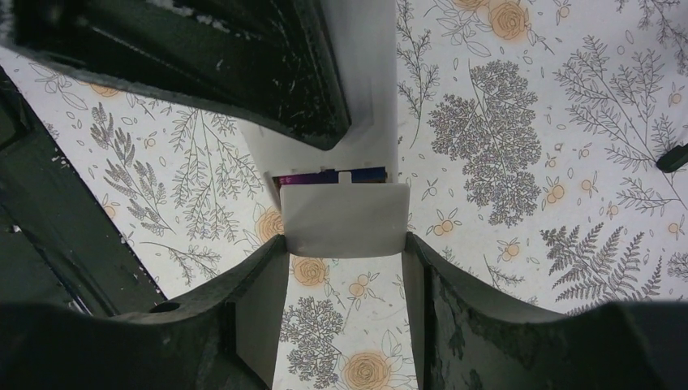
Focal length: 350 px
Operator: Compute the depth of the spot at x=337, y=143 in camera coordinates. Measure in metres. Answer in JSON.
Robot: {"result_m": 0.111}
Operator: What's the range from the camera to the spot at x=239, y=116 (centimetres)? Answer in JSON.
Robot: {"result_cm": 9.9}
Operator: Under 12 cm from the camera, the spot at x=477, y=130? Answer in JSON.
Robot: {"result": false}
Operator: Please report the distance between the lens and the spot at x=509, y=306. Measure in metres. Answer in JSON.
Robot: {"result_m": 0.072}
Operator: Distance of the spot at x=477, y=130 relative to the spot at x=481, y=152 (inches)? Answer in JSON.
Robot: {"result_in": 0.7}
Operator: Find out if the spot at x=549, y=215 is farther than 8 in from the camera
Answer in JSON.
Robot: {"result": true}
